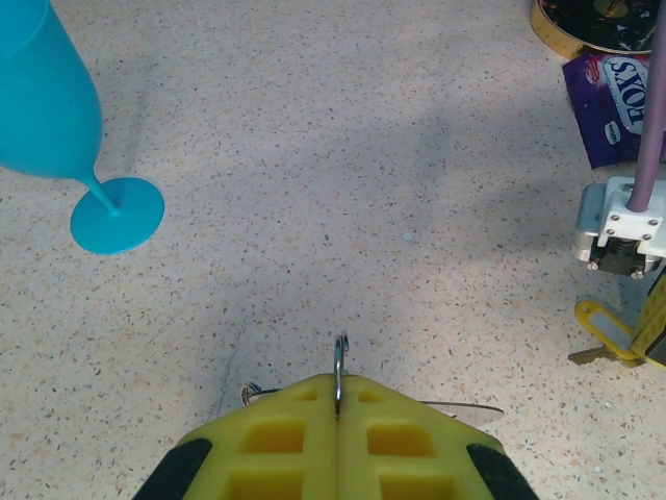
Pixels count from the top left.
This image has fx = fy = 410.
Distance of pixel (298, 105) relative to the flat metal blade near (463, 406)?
The straight-line distance between the flat metal blade near (463, 406) and pixel (298, 105) is 29.9 centimetres.
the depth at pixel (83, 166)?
Pixel (83, 166) sits 26.0 centimetres from the camera.
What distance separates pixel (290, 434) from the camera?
Pixel (290, 434) sits 7.2 centimetres from the camera.
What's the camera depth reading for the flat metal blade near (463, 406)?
The flat metal blade near (463, 406) lies at roughly 26.1 centimetres from the camera.
